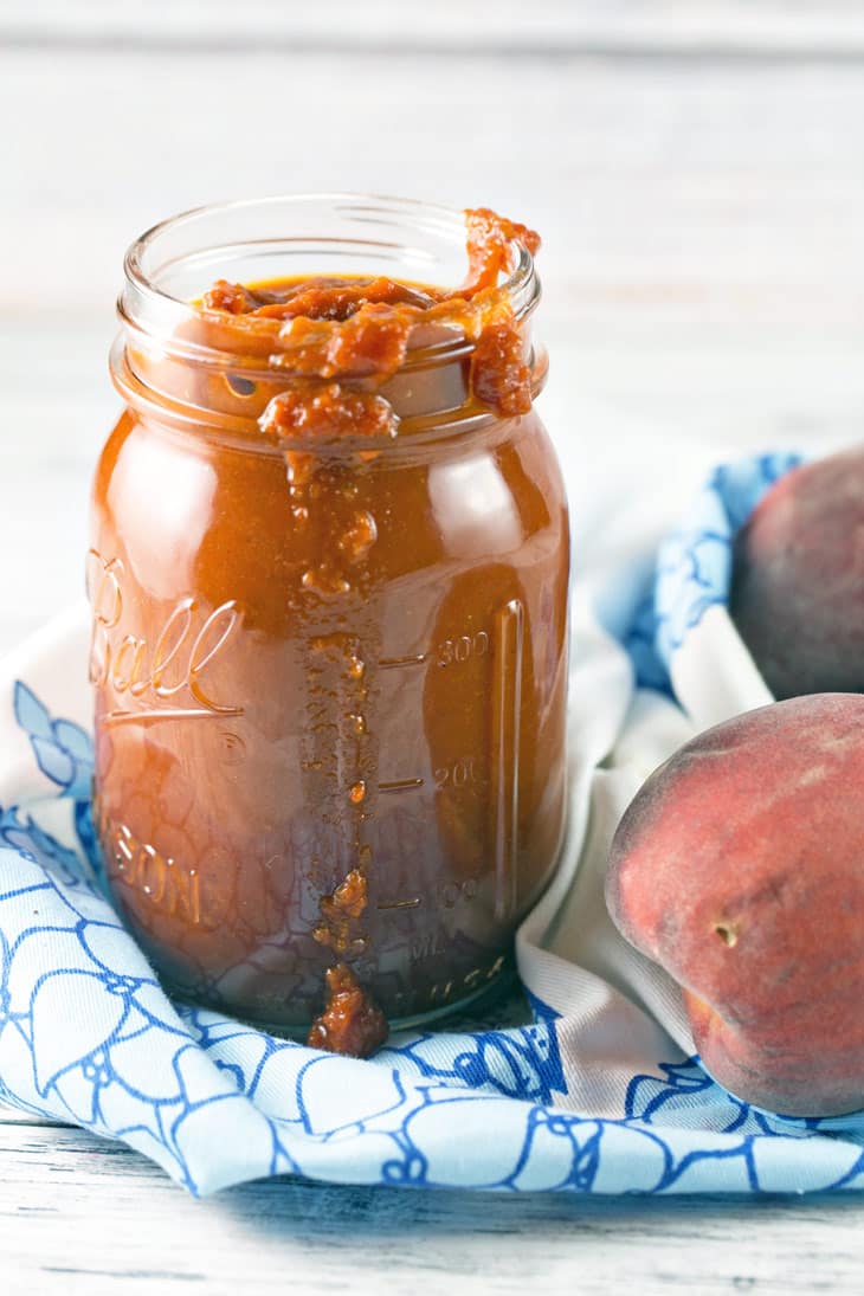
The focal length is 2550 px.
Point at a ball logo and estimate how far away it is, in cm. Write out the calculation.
Pixel: (156, 655)
Edges: (86, 586), (242, 714)
Span in the image = √((242 - 86)² + (714 - 586)²) = 202 px
True span ≈ 3.3 cm
Depth = focal length · true span / span in the image = 2550 · 3.3 / 202 = 41.7 cm
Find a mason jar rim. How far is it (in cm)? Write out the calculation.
Pixel: (313, 243)
Edges: (118, 309), (530, 255)
Span in the image = √((530 - 118)² + (309 - 255)²) = 416 px
True span ≈ 7.4 cm
Depth = focal length · true span / span in the image = 2550 · 7.4 / 416 = 45.4 cm
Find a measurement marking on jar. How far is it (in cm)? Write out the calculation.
Pixel: (507, 752)
Edges: (502, 917), (511, 599)
Span in the image = √((511 - 502)² + (917 - 599)²) = 318 px
True span ≈ 5.4 cm
Depth = focal length · true span / span in the image = 2550 · 5.4 / 318 = 43.3 cm
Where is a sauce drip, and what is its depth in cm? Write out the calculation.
Pixel: (350, 401)
Edges: (324, 1044), (375, 278)
Span in the image = √((375 - 324)² + (1044 - 278)²) = 768 px
True span ≈ 12.3 cm
Depth = focal length · true span / span in the image = 2550 · 12.3 / 768 = 40.8 cm
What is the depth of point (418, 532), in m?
0.408
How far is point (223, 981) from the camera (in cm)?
43.9
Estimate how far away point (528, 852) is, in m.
0.449
